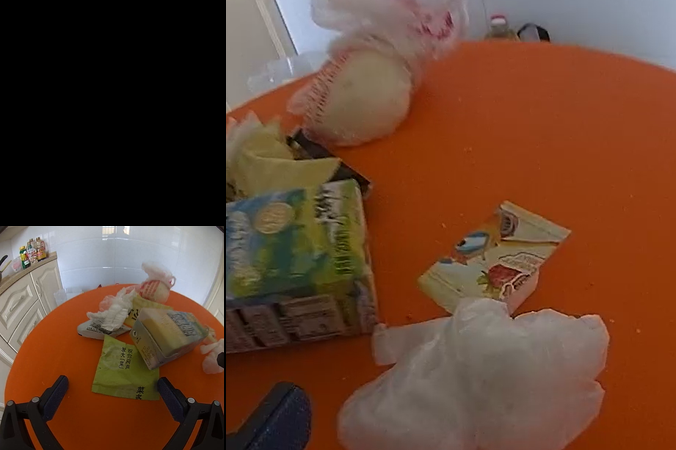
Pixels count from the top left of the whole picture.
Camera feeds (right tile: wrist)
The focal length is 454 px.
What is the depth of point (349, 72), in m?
0.219
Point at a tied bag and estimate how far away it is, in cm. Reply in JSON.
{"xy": [367, 95], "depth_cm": 22.3}
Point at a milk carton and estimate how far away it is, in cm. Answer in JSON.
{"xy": [242, 271], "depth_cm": 13.7}
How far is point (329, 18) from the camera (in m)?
0.225
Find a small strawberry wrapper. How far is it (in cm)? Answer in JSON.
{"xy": [499, 257], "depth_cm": 15.7}
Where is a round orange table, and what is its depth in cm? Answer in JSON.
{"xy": [653, 154], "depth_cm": 20.9}
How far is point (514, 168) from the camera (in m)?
0.212
